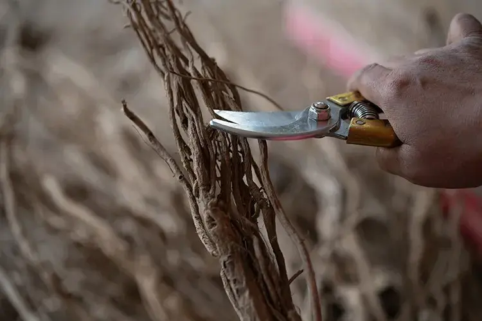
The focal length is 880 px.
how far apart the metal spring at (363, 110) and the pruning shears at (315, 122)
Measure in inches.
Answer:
1.6 inches
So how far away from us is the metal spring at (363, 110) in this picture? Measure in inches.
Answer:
22.9 inches
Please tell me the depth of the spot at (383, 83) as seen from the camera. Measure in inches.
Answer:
22.6 inches
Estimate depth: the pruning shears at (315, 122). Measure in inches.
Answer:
22.1 inches
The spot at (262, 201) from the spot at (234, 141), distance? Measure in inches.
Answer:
1.9 inches
